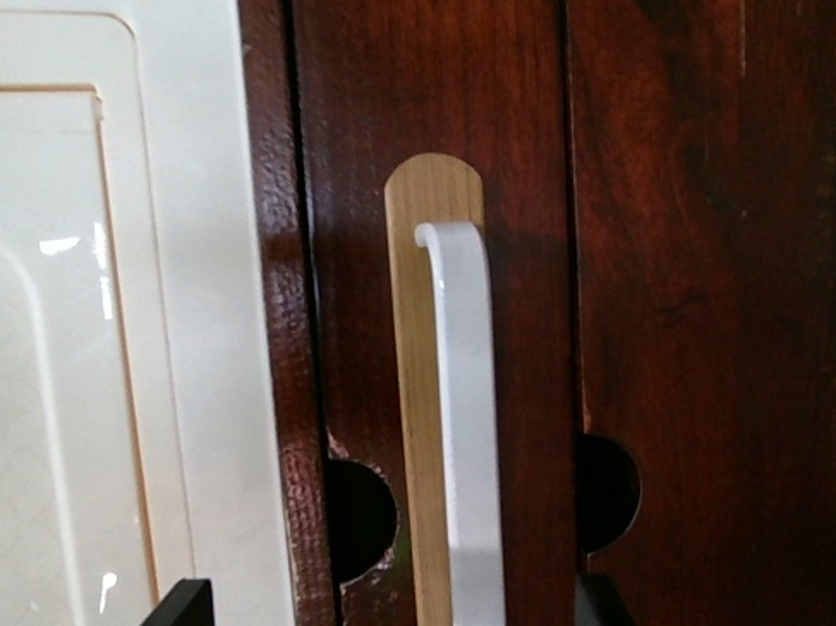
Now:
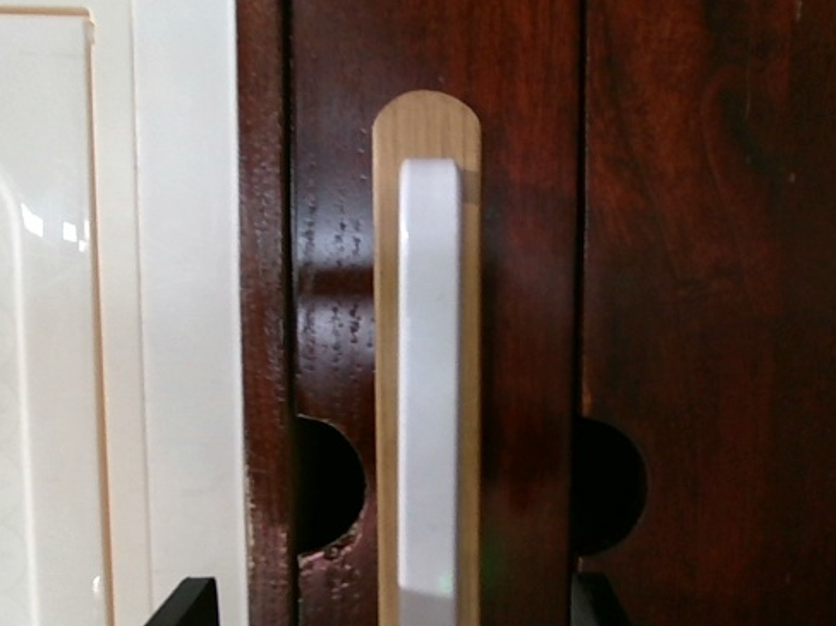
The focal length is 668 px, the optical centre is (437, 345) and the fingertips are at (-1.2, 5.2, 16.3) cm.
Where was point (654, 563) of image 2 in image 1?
[649, 550]
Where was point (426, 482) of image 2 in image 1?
[469, 496]
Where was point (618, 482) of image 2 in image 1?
[615, 485]
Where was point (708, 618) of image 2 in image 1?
[694, 589]
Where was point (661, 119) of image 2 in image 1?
[636, 168]
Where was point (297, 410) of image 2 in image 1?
[330, 453]
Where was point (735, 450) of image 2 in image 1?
[709, 447]
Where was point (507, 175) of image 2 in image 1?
[506, 225]
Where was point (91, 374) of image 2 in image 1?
[127, 441]
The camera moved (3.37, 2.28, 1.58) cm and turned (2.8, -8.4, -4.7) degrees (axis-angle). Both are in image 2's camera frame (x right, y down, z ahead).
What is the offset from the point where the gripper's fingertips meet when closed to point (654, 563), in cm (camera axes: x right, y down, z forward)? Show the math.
Match in image 1: (649, 550)
Lens distortion: small
Without the rotation = (649, 550) rotated by (-2.8, 8.4, 4.7) degrees = (747, 622)
Disparity in x = 747 - 654 = 93 px
Pixels from centre = 747 - 437 = 310 px
Depth = (focal length · move right - pixels from centre · move ahead) / disparity = (668 · 3.37 - 310 · 1.58) / 93 = (2251.16 - 489.8) / 93 = 1761.36 / 93 = 18.9 cm
Right of the camera = (x - centre x) · depth / focal length = (654 - 437) · 18.9 / 668 = 6.1 cm
Down from the camera = (y - centre y) · depth / focal length = (563 - 345) · 18.9 / 668 = 6.2 cm
Offset = (right, down, depth) - fingertips = (6.1, 6.2, 18.9) - (-1.2, 5.2, 16.3) = (7.3, 1.0, 2.6) cm
Between the fingers? no
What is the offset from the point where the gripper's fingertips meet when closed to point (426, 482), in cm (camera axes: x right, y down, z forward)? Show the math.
Match in image 1: (469, 496)
Lens distortion: small
Without the rotation = (469, 496) rotated by (-2.8, 8.4, 4.7) degrees = (555, 540)
Disparity in x = 555 - 426 = 129 px
Pixels from centre = 555 - 437 = 118 px
Depth = (focal length · move right - pixels from centre · move ahead) / disparity = (668 · 3.37 - 118 · 1.58) / 129 = (2251.16 - 186.44) / 129 = 2064.72 / 129 = 16.0 cm
Right of the camera = (x - centre x) · depth / focal length = (426 - 437) · 16.0 / 668 = -0.3 cm
Down from the camera = (y - centre y) · depth / focal length = (482 - 345) · 16.0 / 668 = 3.3 cm
Offset = (right, down, depth) - fingertips = (-0.3, 3.3, 16.0) - (-1.2, 5.2, 16.3) = (0.9, -1.9, -0.3) cm
Between the fingers? no
